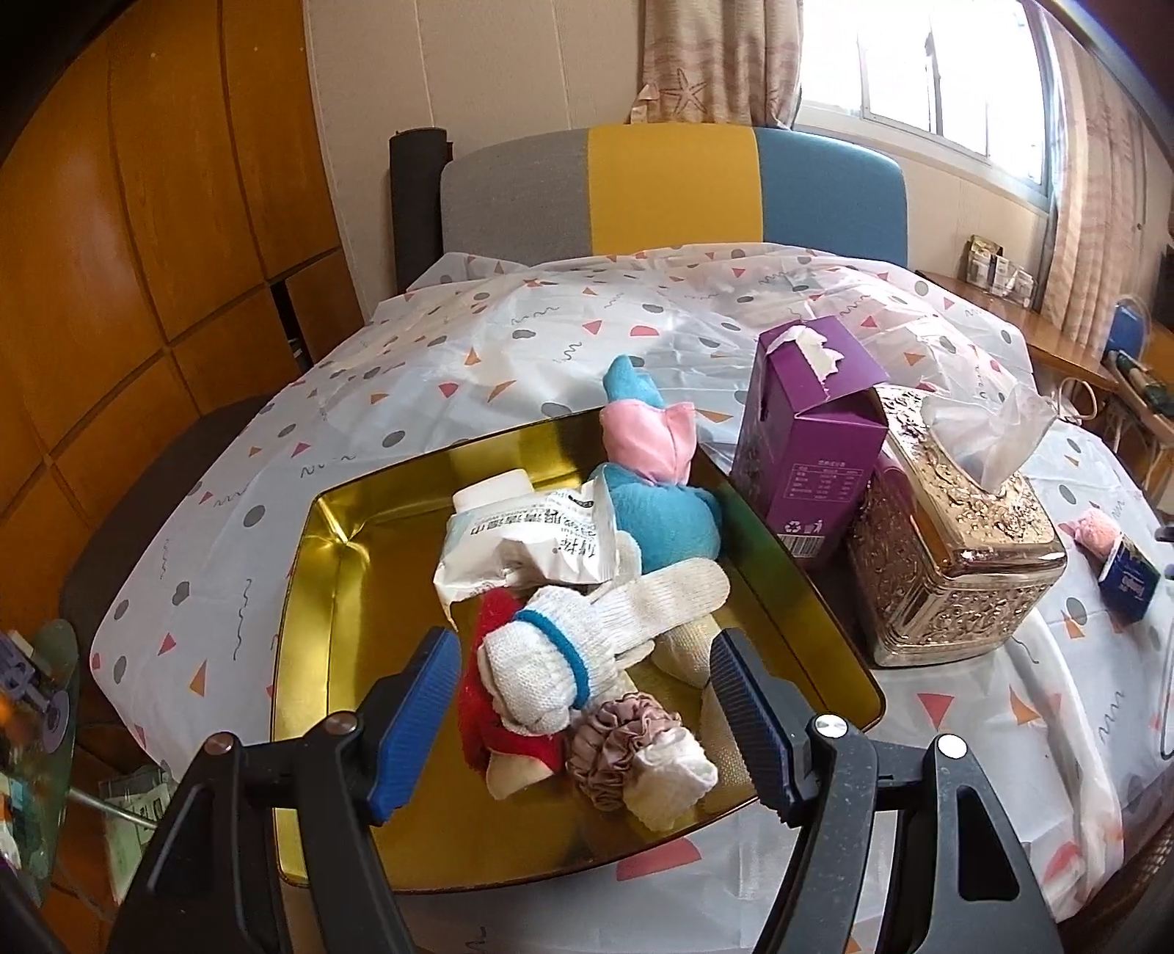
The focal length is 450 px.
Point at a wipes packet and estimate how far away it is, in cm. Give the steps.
Pixel: (560, 534)
Edge pixels: (436, 571), (614, 525)
Size in pixels = sqrt((614 - 436)^2 + (571 - 525)^2) = 184 px
True size: about 9.7 cm
Depth = focal length * true size / size in pixels = 450 * 9.7 / 184 = 23.7 cm
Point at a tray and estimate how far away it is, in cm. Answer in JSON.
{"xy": [360, 601], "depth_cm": 29.1}
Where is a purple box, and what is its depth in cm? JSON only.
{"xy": [808, 442], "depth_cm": 21.0}
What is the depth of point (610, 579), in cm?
21.2
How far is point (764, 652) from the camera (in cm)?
23.2
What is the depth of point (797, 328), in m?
0.240
